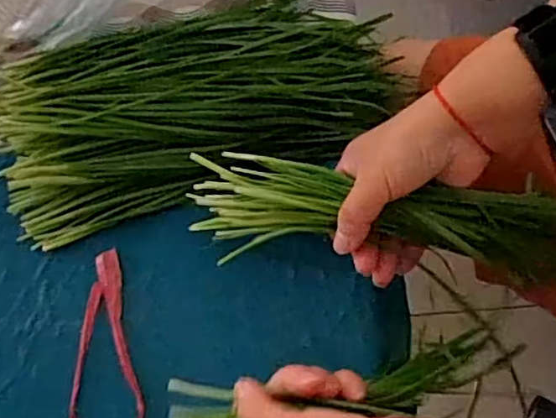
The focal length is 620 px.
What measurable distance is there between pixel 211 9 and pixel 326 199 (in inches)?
9.18

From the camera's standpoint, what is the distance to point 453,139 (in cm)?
37.4

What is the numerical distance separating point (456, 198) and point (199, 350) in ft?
0.737

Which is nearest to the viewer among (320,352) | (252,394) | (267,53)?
(252,394)

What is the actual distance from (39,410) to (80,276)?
0.102m

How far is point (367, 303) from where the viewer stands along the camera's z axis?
1.527 feet

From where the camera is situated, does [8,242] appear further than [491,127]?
Yes

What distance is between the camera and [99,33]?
0.524m

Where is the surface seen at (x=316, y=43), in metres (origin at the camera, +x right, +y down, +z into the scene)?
(0.032, -0.139, 0.517)

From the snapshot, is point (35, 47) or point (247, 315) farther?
point (35, 47)

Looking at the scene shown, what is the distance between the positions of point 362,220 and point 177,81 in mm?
198

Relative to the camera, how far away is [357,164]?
1.347 ft

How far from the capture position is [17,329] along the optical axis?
1.616 feet

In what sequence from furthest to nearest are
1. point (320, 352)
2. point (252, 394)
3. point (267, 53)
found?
point (267, 53), point (320, 352), point (252, 394)

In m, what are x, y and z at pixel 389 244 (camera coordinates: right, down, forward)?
(0.076, 0.024, 0.420)

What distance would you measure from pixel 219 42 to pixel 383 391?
0.308 meters

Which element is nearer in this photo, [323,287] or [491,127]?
[491,127]

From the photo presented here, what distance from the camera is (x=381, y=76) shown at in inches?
20.01

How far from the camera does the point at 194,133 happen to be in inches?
19.20

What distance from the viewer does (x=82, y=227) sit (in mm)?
501

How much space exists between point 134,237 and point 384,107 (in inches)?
8.81

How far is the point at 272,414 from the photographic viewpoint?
13.50 inches

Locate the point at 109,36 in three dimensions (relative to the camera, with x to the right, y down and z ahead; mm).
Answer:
(-140, -143, 520)
